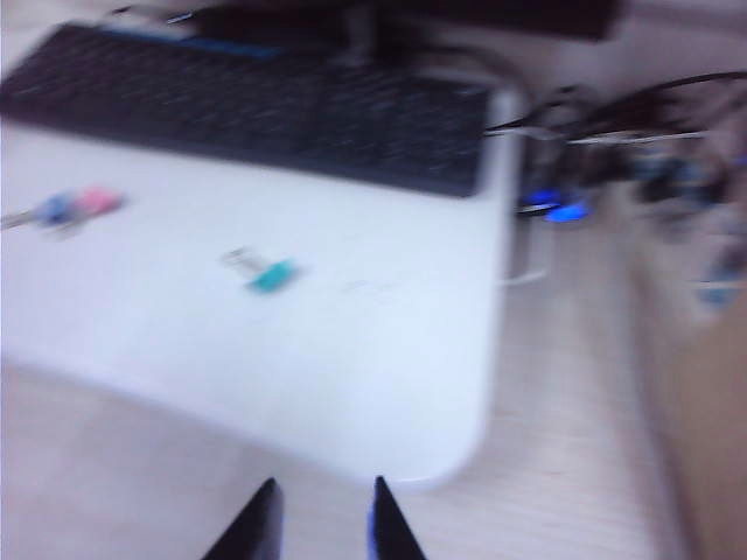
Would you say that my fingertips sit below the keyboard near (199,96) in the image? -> yes
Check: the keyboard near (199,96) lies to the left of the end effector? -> yes
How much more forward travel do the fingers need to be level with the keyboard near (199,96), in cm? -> 41.3 centimetres
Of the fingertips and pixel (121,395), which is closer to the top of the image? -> pixel (121,395)
